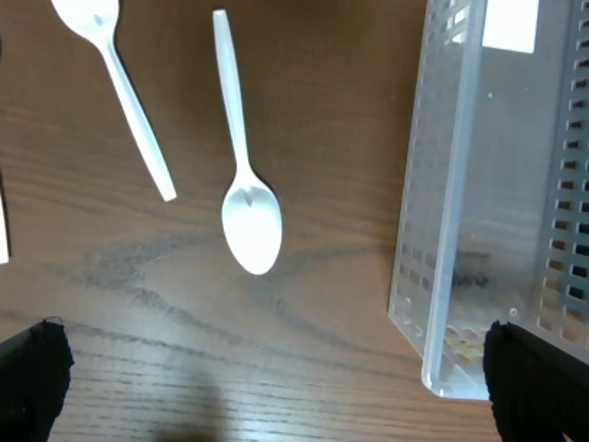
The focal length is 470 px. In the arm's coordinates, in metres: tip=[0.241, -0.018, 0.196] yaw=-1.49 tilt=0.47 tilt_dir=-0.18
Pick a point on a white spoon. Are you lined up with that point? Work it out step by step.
White spoon: at (250, 202)
Spot straight below the gripper: (227, 233)
Offset right in the picture ≈ 0.015 m
Offset up in the picture ≈ 0.019 m
Picture right, in the arm's axes = (cos(yaw), sin(yaw)) = (cos(-1.49), sin(-1.49)) = (0.081, -0.997)
Picture up, in the arm's axes = (-sin(yaw), cos(yaw)) = (0.997, 0.081)
Move = offset right × picture right + offset up × picture up = 0.015 × (0.081, -0.997) + 0.019 × (0.997, 0.081) = (0.020, -0.013) m
Target = tip + move = (0.241, -0.018) + (0.020, -0.013) = (0.261, -0.031) m
Length of the move = √(0.020² + (-0.013)²) = 0.024 m
Lined up (within 0.02 m)? 0.024 ≥ 0.02, so no
